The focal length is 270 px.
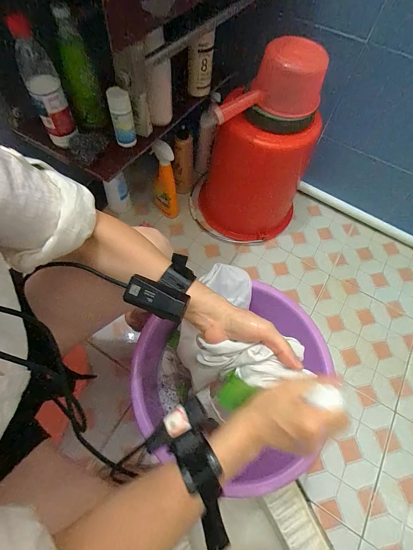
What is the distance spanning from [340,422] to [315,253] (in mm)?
786

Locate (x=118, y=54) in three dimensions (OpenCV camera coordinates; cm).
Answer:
(-16.1, -40.6, 50.4)

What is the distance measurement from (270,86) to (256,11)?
191mm

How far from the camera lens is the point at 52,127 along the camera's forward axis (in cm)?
59.1

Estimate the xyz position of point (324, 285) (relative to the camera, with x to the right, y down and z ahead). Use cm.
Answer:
(39.9, 3.6, 92.4)

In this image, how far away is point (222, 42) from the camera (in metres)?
0.66

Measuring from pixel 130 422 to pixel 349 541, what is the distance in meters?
0.58

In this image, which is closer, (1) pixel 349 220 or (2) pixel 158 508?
(2) pixel 158 508

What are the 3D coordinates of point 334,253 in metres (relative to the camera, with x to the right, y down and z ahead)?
(0.462, -0.076, 0.986)

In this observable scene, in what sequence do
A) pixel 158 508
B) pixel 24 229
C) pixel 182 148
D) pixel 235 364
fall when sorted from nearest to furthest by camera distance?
pixel 158 508 → pixel 24 229 → pixel 235 364 → pixel 182 148

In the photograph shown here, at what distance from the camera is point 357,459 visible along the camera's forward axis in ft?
2.31

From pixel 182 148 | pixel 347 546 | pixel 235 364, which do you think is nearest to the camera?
pixel 235 364

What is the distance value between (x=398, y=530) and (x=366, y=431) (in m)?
0.20

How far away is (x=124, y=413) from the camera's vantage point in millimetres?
724

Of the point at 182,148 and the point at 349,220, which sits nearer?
the point at 182,148

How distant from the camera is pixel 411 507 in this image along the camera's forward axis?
66.1 centimetres

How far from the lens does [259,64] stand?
70.2 centimetres

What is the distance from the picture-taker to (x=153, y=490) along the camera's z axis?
0.813 ft

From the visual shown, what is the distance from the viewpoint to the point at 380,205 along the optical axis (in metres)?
1.02

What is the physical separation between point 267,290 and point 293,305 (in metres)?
0.07

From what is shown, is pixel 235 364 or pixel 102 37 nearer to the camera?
pixel 235 364

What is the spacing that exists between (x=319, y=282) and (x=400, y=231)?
0.40 m

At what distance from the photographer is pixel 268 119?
0.69 meters
